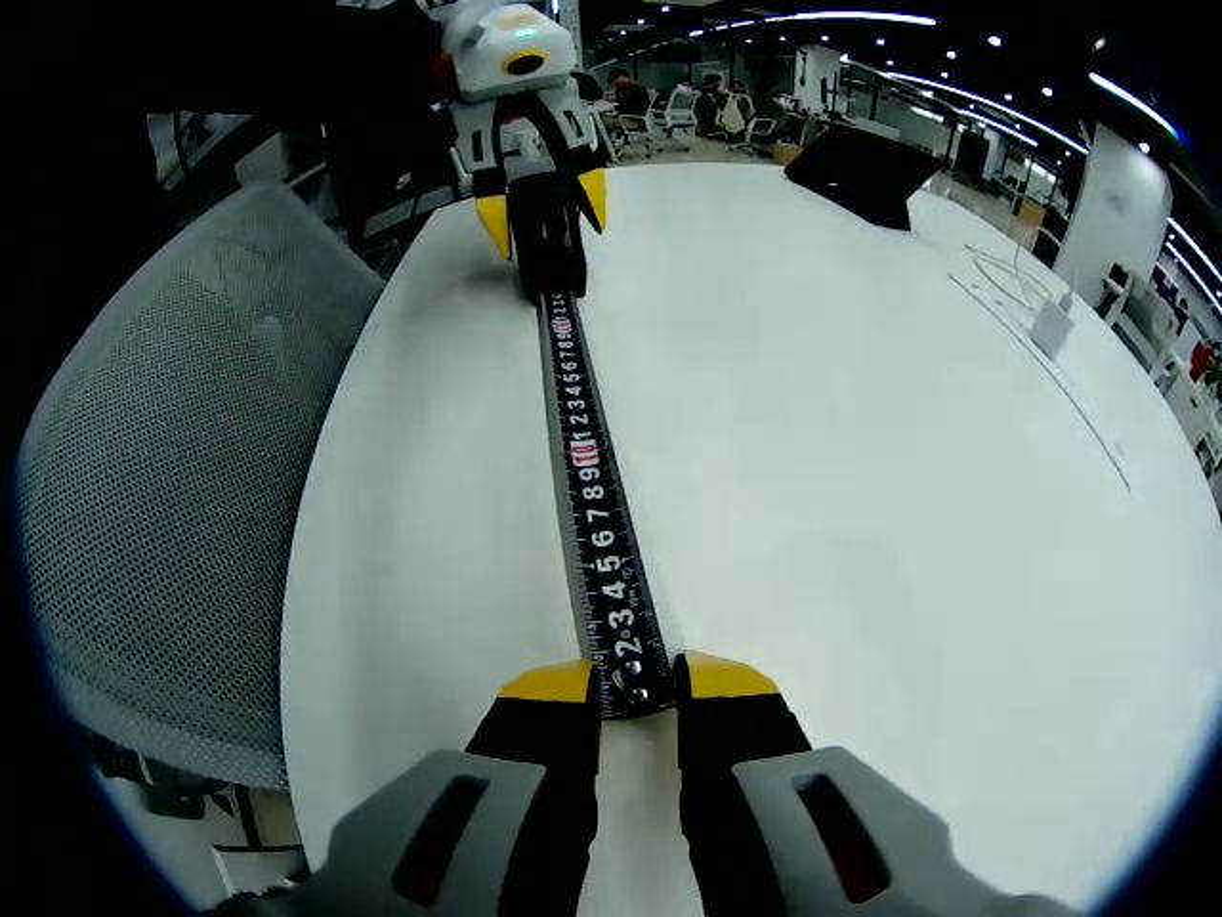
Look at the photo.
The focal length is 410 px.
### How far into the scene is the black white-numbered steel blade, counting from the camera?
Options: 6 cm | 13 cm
13 cm

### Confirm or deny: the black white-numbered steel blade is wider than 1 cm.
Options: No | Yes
Yes

